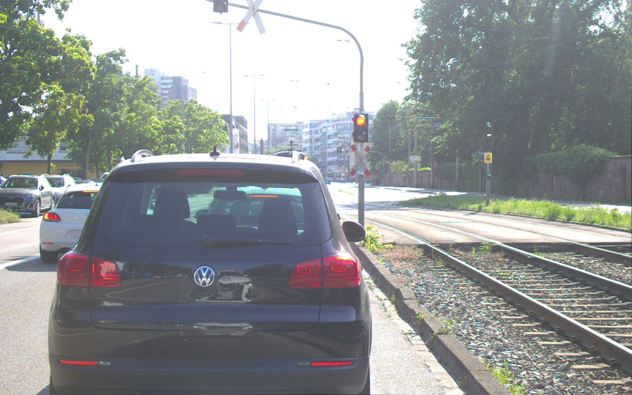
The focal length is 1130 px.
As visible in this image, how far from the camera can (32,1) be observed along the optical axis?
49.3m

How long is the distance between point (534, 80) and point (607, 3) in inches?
302

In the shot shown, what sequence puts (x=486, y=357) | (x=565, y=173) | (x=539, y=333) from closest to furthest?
(x=486, y=357)
(x=539, y=333)
(x=565, y=173)

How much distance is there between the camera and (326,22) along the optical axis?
28988mm

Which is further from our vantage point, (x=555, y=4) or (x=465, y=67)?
(x=465, y=67)

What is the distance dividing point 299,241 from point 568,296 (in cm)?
954

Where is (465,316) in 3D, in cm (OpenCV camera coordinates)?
(169, 137, 1263)

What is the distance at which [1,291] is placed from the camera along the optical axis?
1455 cm

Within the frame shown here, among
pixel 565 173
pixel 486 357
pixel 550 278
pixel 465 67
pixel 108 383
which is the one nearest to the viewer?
pixel 108 383

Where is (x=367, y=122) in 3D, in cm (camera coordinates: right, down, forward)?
(137, -181, 2878)

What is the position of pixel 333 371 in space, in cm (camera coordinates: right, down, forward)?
(10, 92, 585)

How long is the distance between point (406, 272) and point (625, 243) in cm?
773

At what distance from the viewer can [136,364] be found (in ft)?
19.3

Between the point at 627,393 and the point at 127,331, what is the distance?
13.2 ft

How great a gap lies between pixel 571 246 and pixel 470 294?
9.20 metres

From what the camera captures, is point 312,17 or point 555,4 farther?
point 555,4

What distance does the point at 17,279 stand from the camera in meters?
16.1

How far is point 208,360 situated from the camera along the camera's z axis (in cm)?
572

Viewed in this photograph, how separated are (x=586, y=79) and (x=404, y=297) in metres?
53.7

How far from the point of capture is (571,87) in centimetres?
6562

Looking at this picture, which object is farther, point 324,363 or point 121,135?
point 121,135

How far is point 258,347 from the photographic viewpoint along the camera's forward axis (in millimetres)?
5788

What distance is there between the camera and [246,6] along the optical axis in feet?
94.7
